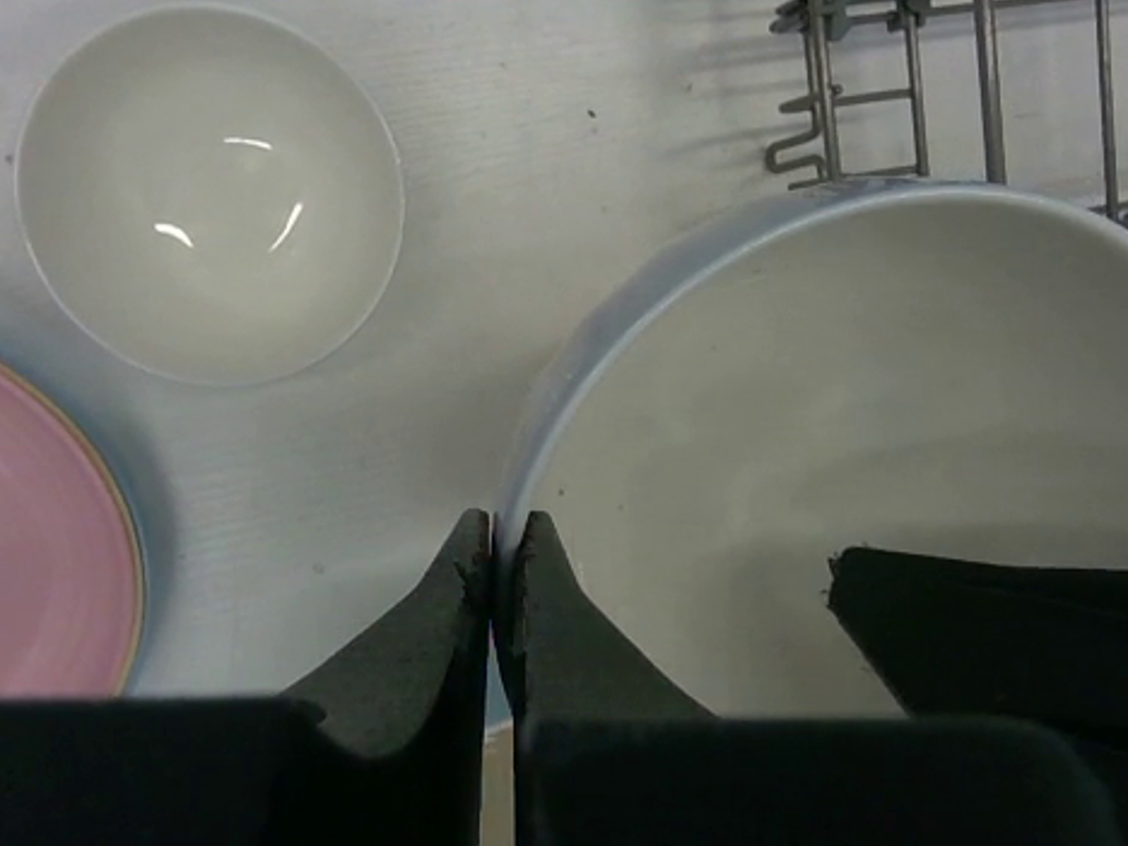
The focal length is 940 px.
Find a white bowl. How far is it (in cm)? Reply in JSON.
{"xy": [213, 184], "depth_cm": 34.6}
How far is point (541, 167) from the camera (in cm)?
37.3
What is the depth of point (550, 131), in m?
0.372
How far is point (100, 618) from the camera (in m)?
0.356
